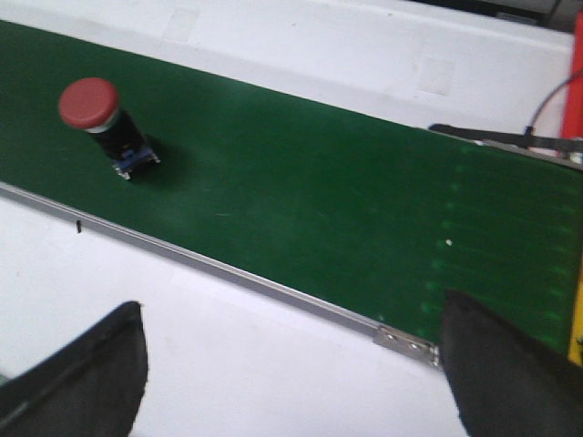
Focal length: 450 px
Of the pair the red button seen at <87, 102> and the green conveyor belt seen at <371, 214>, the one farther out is the green conveyor belt.
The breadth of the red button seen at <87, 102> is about 1.4 inches.
